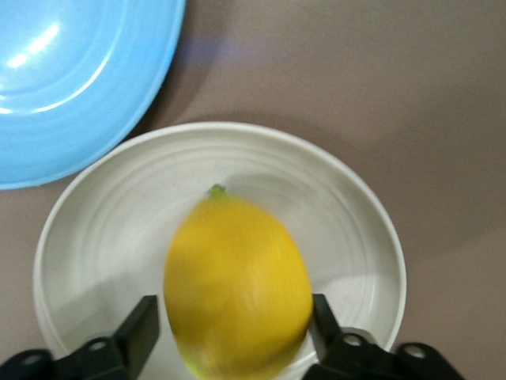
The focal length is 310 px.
To center the lemon at (x=237, y=286) on the tool axis, the gripper moves 0.004 meters right and 0.027 meters up.
